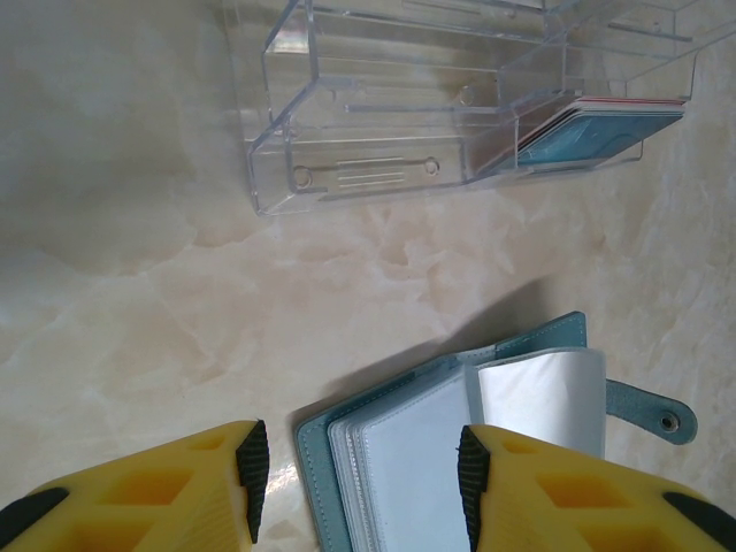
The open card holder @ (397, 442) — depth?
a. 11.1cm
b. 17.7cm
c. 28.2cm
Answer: b. 17.7cm
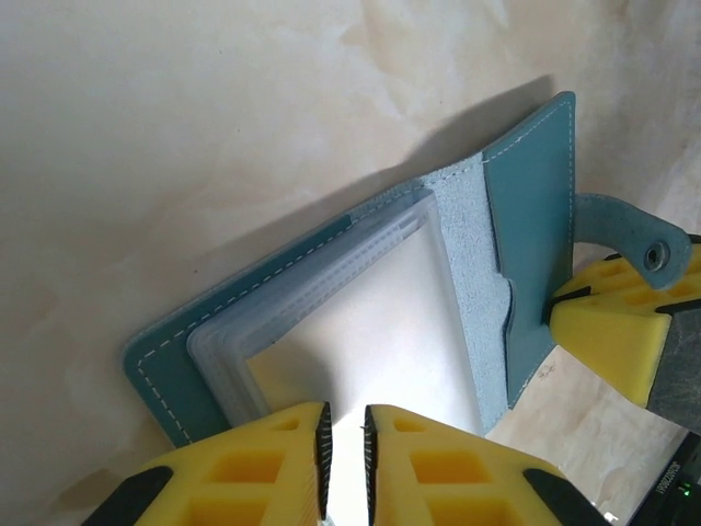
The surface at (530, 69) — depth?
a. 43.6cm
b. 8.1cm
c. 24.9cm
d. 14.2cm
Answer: d. 14.2cm
